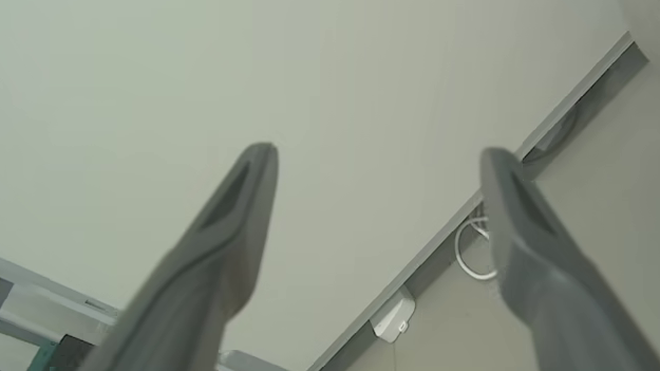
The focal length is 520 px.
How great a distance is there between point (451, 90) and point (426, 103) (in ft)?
0.139

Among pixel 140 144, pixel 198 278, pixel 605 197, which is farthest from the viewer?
pixel 140 144

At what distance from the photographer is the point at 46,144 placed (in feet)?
2.660

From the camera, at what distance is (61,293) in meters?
0.953

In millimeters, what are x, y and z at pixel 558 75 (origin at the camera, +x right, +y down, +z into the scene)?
(342, -164, 736)

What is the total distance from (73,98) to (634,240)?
793 mm

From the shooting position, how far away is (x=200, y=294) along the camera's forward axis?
7.8 centimetres

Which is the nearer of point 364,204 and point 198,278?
point 198,278

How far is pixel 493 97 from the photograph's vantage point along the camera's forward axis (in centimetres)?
75.7

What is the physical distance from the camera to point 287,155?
810 millimetres

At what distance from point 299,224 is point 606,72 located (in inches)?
22.66

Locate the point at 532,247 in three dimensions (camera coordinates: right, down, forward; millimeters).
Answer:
(30, 9, 76)

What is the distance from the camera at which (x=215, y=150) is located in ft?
2.668

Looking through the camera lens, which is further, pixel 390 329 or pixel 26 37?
pixel 390 329

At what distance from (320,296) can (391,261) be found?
14.9 centimetres

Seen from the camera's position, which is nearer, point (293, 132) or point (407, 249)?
point (293, 132)

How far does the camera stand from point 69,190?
0.855 meters

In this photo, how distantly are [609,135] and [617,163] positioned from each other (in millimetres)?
56

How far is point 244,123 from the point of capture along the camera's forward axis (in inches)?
30.94

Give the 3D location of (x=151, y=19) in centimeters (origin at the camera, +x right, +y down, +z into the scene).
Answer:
(-24.0, -22.4, 70.4)

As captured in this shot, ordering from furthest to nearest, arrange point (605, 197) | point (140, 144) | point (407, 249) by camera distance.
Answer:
point (407, 249) → point (140, 144) → point (605, 197)

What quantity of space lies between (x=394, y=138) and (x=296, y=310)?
396mm

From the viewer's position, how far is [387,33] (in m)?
0.705
